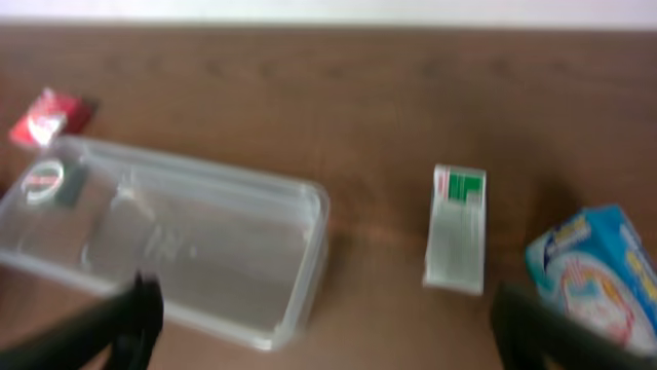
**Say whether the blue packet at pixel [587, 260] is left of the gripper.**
No

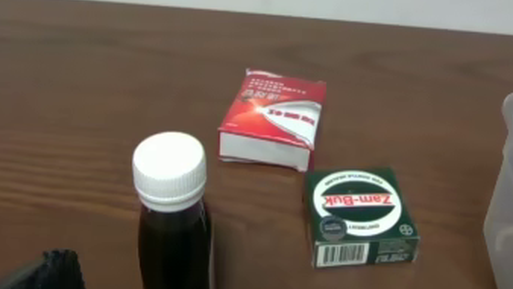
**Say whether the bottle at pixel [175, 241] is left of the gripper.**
Yes

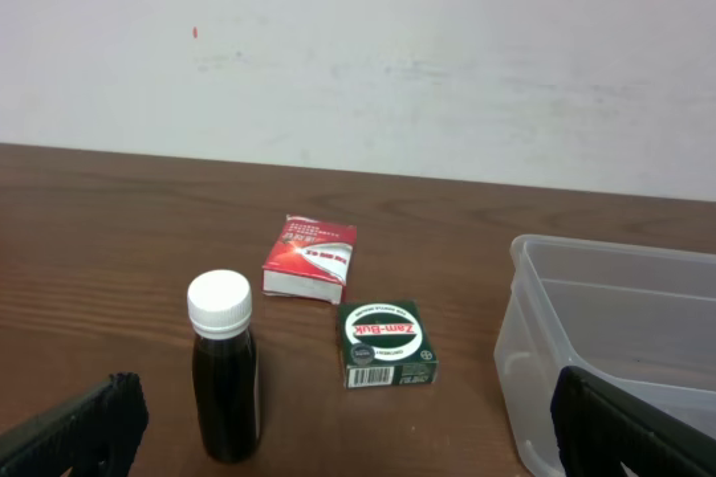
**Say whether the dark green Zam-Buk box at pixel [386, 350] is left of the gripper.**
No

